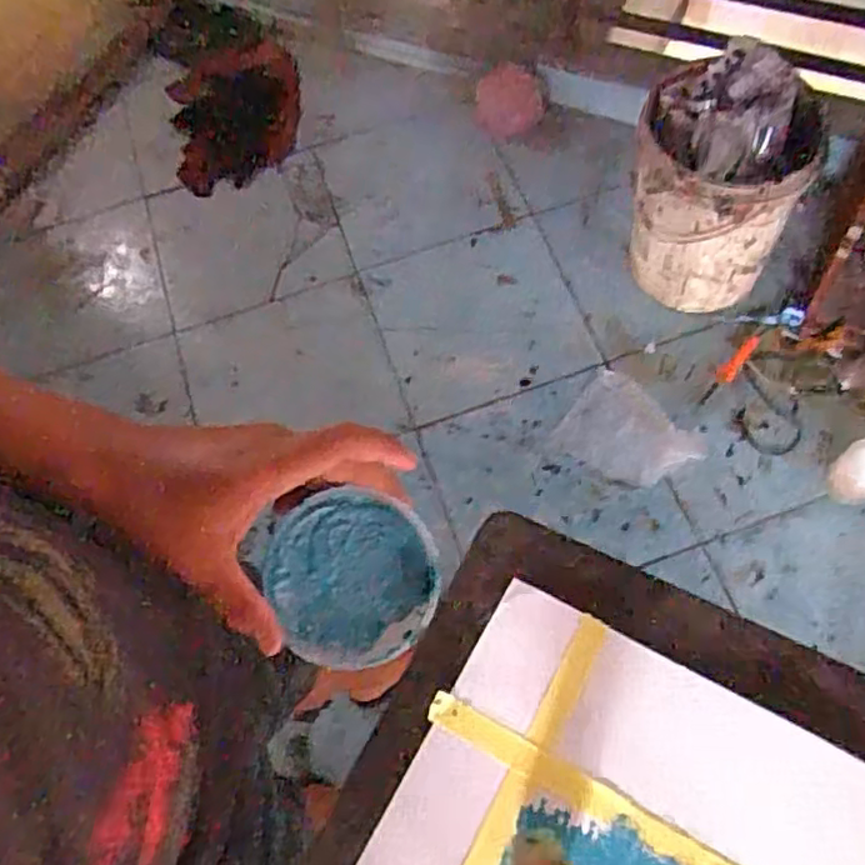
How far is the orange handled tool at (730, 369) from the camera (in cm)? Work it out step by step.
Edges: (754, 334), (704, 404)
True size across the line of sight ~ 16.1 cm
Size in the image = sqrt((754 - 704)**2 + (404 - 334)**2) = 86 px
Focal length ~ 750 px
Distance = focal length * true size / size in the image = 750 * 16.1 / 86 = 140.4 cm
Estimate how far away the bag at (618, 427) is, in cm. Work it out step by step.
Edges: (596, 376), (701, 459)
True size across the line of sight ~ 24.0 cm
Size in the image = sqrt((701 - 596)**2 + (459 - 376)**2) = 134 px
Distance = focal length * true size / size in the image = 750 * 24.0 / 134 = 134.3 cm
